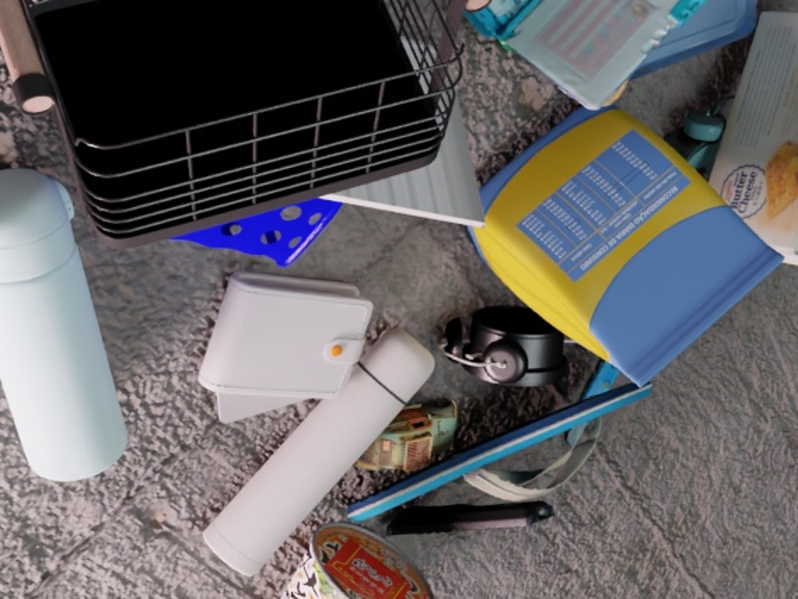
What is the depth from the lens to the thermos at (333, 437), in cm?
101.8
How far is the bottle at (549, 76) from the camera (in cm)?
93.7
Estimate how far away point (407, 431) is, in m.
1.06
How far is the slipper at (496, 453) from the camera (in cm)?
112.8
